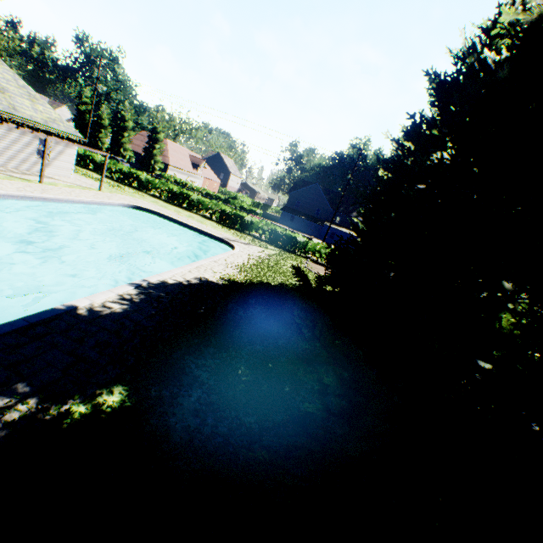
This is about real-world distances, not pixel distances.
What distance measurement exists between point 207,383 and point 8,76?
2572 centimetres

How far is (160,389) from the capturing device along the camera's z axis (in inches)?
219

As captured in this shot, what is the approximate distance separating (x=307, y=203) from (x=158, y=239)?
4538cm

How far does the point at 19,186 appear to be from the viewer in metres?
15.3

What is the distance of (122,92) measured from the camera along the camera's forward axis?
53250mm

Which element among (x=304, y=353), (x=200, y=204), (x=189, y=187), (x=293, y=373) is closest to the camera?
(x=293, y=373)

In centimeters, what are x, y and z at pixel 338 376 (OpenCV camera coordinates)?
(85, 132, 341)

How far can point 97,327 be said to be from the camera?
6.68 m

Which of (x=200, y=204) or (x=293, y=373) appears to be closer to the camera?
(x=293, y=373)

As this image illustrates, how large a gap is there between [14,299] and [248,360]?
920 centimetres

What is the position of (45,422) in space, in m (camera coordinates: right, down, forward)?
(-3.48, 2.32, 4.18)

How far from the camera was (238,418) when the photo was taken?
18.3ft

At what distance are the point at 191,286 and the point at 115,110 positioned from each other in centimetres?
5902

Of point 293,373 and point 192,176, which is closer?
point 293,373

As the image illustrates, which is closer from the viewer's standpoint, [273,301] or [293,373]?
[293,373]

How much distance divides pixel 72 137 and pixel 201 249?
526 inches

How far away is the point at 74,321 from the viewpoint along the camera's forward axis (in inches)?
259

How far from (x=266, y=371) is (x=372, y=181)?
70.8 metres

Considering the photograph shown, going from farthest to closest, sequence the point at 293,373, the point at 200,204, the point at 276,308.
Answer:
the point at 200,204 → the point at 276,308 → the point at 293,373

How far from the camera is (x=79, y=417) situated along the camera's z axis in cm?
442

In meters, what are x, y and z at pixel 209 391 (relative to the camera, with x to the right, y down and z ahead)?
(-1.38, 2.66, 6.02)

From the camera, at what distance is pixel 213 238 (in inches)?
879

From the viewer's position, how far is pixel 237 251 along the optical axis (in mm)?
19797
